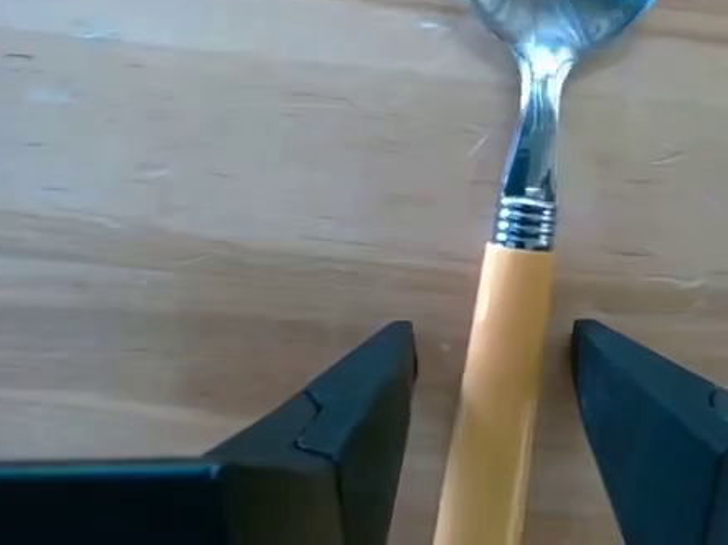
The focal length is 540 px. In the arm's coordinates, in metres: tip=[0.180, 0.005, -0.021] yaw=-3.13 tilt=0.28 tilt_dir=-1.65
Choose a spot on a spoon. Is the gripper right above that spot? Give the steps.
Spoon: pixel (524, 213)
Spot straight below the gripper: (495, 340)
Error right in the image ≈ 0.005 m
Error up in the image ≈ 0.026 m
Image right, in the arm's axes = (cos(yaw), sin(yaw)) = (cos(-3.13), sin(-3.13)) = (-1.000, -0.012)
Image up, in the arm's axes = (-sin(yaw), cos(yaw)) = (0.012, -1.000)
Move = error right × image right + error up × image up = 0.005 × (-1.000, -0.012) + 0.026 × (0.012, -1.000) = (-0.005, -0.026) m
Target = tip + move = (0.180, 0.005) + (-0.005, -0.026) = (0.175, -0.021) m
Distance to move = √((-0.005)² + (-0.026)²) = 0.026 m
Lined up (within 0.02 m)? 0.026 ≥ 0.02, so no
